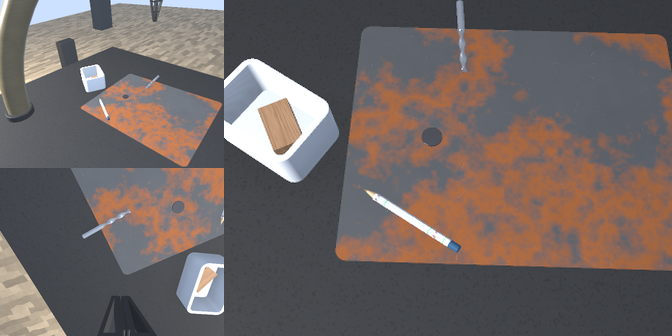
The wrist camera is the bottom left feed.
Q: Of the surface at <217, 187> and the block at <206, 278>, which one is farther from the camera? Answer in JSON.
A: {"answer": "block at <206, 278>"}
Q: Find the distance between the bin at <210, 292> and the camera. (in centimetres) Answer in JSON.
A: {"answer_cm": 38.3}
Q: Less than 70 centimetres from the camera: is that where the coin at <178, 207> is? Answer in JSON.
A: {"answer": true}
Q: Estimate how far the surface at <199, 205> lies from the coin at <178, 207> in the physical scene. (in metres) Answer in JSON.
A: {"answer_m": 0.042}
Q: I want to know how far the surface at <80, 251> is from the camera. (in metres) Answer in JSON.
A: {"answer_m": 0.341}
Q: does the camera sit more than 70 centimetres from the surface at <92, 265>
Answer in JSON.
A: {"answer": false}
